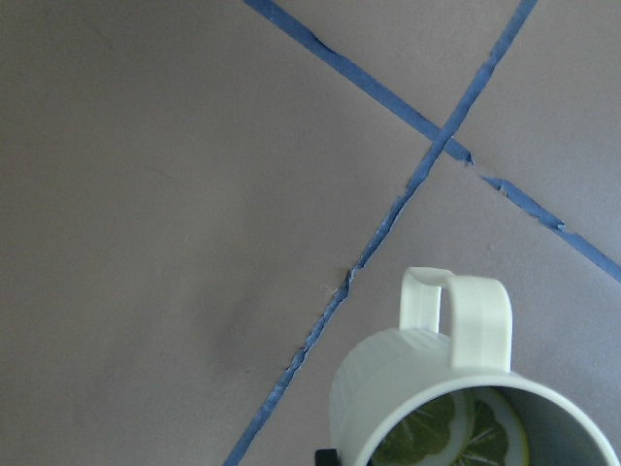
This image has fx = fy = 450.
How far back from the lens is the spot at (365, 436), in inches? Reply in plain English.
The spot at (365, 436) sits about 5.8 in away.
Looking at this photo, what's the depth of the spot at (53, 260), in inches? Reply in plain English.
Close to 10.6 in.
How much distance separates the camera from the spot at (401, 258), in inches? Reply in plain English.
The camera is 12.5 in from the spot at (401, 258).
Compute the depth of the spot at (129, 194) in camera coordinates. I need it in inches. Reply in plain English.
Looks like 10.6 in.
